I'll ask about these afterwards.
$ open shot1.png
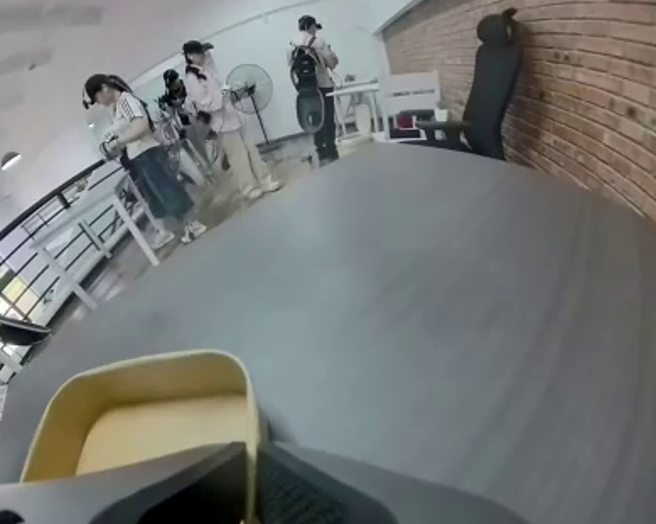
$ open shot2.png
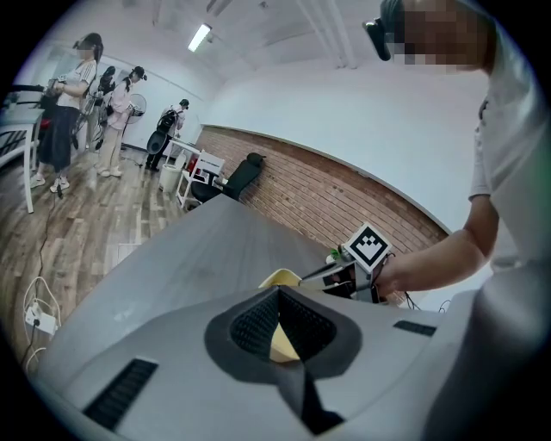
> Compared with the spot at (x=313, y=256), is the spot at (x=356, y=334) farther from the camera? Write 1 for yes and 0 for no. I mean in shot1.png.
0
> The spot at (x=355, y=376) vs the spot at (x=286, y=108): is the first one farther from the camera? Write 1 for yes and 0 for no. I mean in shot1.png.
0
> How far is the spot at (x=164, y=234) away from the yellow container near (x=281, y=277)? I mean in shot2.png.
26.8 cm
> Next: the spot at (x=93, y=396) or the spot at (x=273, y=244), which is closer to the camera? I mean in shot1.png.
The spot at (x=93, y=396)
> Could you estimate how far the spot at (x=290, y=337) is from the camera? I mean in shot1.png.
18.0 cm
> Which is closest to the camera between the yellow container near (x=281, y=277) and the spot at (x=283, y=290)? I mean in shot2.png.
The spot at (x=283, y=290)
